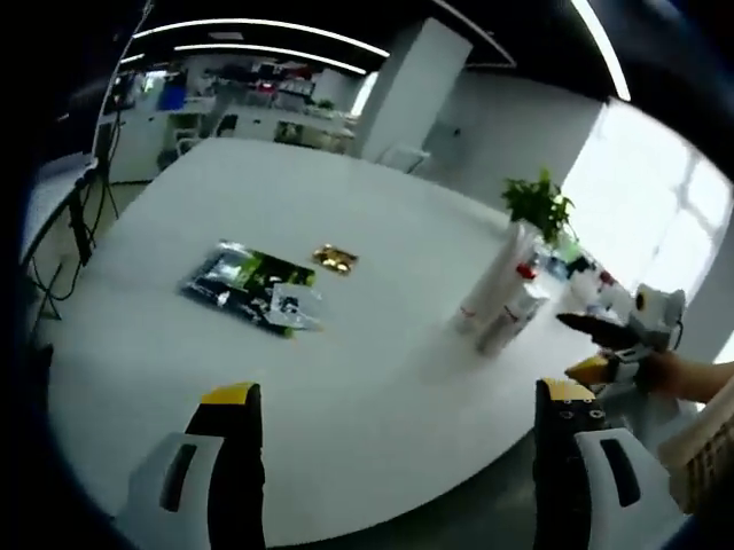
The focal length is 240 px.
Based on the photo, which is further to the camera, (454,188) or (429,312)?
(454,188)

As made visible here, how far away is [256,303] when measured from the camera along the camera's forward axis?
9.68 inches

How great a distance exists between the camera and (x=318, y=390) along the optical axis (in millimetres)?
206

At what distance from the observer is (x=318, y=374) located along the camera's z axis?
0.720ft

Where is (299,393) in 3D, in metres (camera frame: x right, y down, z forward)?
(-0.084, 0.102, 0.195)

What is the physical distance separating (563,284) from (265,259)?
45.42 inches

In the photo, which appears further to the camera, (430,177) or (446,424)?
(430,177)

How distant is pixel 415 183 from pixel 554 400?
1.140m

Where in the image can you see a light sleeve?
(708, 441)

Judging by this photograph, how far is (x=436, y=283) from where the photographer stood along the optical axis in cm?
44.2

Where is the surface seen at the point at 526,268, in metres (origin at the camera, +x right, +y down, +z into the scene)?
(0.198, -0.020, 0.315)

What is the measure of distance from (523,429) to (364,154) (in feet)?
9.408

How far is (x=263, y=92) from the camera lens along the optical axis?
2641 millimetres

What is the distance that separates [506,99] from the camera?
219.4 cm

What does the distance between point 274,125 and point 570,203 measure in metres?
2.343

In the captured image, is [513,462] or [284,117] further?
[284,117]

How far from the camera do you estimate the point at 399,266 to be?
1.435 ft

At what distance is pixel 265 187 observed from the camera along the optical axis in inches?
18.91
